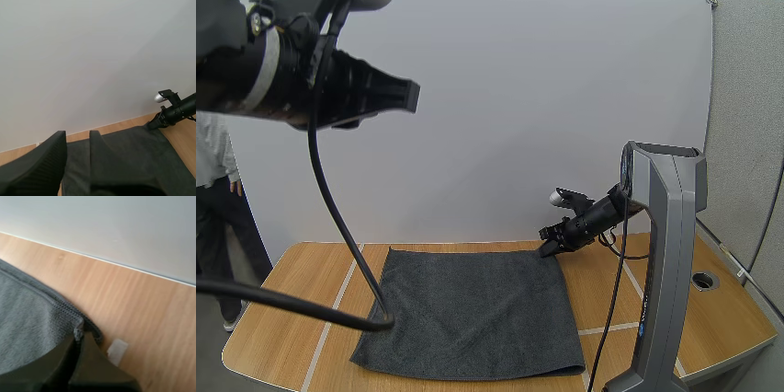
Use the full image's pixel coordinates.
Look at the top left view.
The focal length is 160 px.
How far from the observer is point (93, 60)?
1.536 ft

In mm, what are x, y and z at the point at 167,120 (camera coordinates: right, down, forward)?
(229, 73, 523)

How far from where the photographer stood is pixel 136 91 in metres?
0.582

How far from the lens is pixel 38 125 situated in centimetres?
56.2

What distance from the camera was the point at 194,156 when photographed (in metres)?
0.509

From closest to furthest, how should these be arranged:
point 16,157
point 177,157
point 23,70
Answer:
point 23,70
point 177,157
point 16,157

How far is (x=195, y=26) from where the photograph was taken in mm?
488

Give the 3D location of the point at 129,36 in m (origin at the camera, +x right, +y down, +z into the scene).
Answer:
(0.090, -0.175, 0.454)

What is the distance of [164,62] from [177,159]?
1.042 ft

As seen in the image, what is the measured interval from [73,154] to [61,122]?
0.394 ft

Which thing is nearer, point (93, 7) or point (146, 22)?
point (93, 7)

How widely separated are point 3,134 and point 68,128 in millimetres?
227

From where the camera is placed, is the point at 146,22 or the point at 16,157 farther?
the point at 16,157

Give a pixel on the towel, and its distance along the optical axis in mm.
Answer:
(132, 160), 523 mm

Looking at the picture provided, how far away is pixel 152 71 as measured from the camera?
1.797 feet

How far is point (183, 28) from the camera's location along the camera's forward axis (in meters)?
0.482

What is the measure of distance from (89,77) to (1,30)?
0.850 ft

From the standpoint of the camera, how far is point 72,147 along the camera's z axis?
582mm
